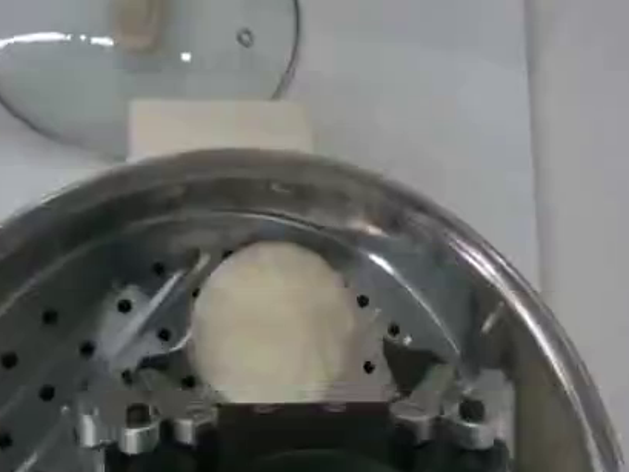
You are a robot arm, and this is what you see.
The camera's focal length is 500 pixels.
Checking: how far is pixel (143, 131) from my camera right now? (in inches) Approx. 7.7 in.
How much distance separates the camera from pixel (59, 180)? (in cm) Approx. 37.1 cm.
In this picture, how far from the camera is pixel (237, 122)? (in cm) Approx. 21.1 cm.
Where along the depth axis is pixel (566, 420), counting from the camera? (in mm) Approx. 219 mm.
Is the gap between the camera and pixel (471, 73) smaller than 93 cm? Yes.
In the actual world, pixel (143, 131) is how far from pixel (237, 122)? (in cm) Approx. 3.9 cm.
